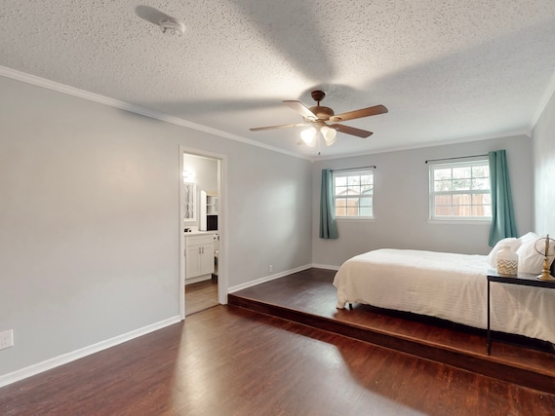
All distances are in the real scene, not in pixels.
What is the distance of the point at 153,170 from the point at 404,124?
310 cm

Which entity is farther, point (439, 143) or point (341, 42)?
point (439, 143)

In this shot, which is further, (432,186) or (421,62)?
(432,186)

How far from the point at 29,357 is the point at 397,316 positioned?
3501 mm

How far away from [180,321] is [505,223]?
455 centimetres

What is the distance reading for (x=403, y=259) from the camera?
11.4ft

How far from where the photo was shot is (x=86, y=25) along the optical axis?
68.4 inches

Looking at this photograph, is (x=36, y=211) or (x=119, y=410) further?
(x=36, y=211)

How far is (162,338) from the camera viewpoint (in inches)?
119

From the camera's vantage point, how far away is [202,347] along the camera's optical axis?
283 centimetres

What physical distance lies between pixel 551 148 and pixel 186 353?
12.6 ft

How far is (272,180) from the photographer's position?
5.03 metres

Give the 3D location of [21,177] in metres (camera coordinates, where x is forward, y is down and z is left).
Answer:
(2.32, -0.24, 2.06)

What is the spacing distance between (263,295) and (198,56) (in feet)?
10.1

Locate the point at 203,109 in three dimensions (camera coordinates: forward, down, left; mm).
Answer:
(3182, -1076, 812)

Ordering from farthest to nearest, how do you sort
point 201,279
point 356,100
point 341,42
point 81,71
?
1. point 201,279
2. point 356,100
3. point 81,71
4. point 341,42

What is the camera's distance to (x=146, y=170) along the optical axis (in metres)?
3.18

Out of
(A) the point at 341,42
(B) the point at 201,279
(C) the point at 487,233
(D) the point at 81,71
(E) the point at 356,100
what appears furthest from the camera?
(B) the point at 201,279

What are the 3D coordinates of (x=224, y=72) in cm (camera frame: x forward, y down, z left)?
(233, -108, 42)

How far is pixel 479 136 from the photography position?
14.4ft

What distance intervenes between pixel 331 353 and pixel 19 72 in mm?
3544

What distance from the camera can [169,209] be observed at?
3410 mm

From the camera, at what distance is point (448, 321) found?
3.07 m
